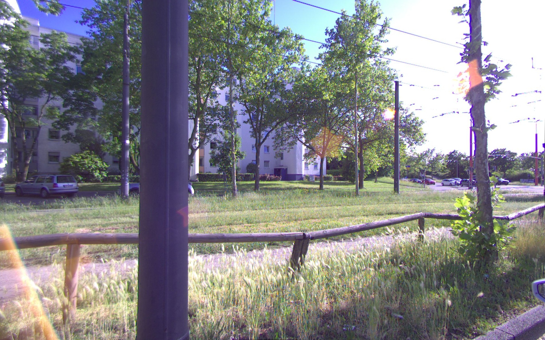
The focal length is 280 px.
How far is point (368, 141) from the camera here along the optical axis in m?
36.7

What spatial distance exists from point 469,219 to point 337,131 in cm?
3369

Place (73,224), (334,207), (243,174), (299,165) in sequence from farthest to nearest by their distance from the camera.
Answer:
(299,165) > (243,174) > (334,207) > (73,224)

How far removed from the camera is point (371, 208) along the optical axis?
1085cm

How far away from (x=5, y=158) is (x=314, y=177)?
4339 centimetres

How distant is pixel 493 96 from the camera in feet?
13.6

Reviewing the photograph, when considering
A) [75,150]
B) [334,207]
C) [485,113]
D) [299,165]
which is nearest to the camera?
[485,113]

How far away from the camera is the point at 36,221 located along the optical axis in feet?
25.0

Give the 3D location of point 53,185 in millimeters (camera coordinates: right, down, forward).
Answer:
(-13653, 802, 17260)

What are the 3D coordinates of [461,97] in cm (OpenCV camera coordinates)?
(308, -117, 459)

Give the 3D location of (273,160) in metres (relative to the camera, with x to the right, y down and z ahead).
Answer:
(-0.29, -2.18, 53.90)

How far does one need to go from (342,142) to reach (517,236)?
3595 cm

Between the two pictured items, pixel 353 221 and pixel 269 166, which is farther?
pixel 269 166

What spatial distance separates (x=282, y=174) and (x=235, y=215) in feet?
143

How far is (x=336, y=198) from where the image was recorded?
14.8m

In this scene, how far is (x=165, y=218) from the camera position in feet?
25.6

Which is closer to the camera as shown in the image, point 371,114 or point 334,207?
point 334,207

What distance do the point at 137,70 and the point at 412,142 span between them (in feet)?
120

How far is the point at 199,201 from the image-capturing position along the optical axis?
11347 millimetres

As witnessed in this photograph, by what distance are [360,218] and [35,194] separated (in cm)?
2085

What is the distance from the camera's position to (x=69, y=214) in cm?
884

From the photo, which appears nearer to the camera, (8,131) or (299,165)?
(8,131)

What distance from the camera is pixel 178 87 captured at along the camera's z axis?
1.96m
